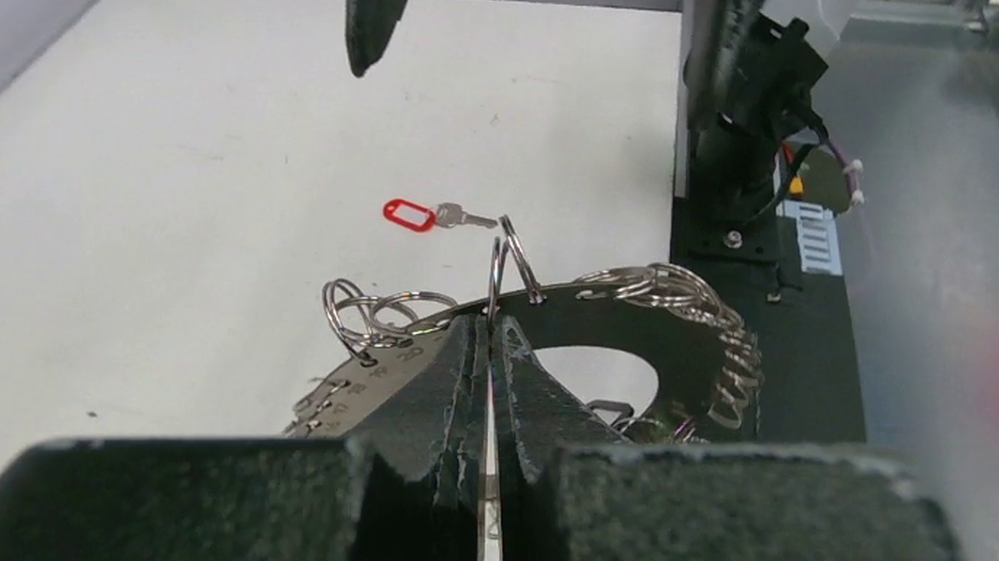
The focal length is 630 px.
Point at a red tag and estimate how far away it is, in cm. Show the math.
Pixel: (418, 225)
Endpoints: (384, 204), (433, 224)
Size in the image = √((433 − 384)² + (224 − 204)²) = 53 px
True size ≈ 4.6 cm
Depth = focal length × true size ÷ size in the image = 630 × 4.6 ÷ 53 = 54.7 cm
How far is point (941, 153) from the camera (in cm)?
53.7
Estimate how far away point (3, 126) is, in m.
0.619
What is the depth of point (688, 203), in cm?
51.2
